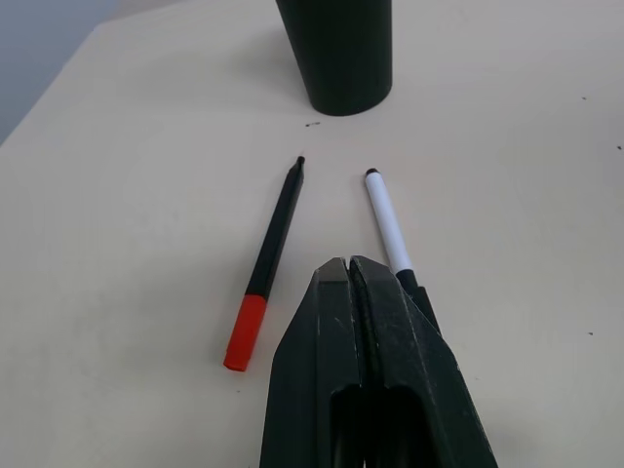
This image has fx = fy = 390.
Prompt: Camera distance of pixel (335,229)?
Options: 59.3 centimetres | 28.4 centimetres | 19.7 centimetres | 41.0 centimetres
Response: 19.7 centimetres

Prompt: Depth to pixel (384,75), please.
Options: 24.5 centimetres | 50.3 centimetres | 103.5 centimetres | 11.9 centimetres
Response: 24.5 centimetres

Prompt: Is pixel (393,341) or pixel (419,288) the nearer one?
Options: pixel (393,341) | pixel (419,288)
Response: pixel (393,341)

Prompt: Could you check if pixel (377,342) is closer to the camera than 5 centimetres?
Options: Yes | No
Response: No

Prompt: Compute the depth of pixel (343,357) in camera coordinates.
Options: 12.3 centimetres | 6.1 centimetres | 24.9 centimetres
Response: 6.1 centimetres

